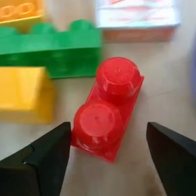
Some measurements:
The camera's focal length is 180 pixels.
What's the vertical misalignment between the gripper heading and the red brick seen at [107, 108], seen in the wrist cam?
1.8 centimetres up
